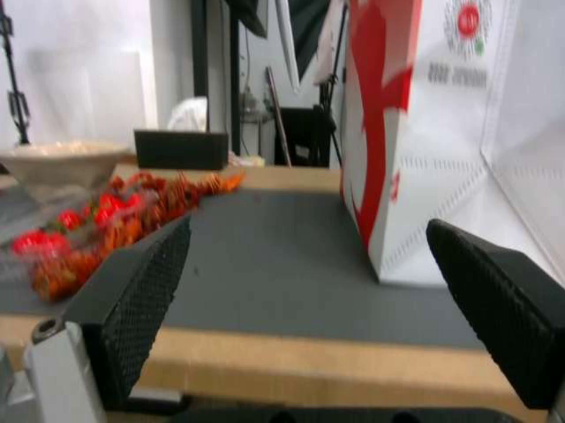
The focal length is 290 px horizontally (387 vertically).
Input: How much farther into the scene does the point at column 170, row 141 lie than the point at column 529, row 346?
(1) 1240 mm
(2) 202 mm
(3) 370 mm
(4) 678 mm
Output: 4
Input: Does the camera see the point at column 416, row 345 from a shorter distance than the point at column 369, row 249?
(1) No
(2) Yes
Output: 2
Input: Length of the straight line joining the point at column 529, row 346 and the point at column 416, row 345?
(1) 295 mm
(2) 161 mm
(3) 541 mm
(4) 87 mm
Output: 2
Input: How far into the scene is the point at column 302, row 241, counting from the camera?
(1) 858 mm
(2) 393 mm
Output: 2
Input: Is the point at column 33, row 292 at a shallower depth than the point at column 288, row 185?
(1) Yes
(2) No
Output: 1
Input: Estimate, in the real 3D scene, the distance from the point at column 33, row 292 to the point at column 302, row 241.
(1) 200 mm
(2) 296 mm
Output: 2
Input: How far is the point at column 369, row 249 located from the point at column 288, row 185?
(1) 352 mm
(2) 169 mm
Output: 1
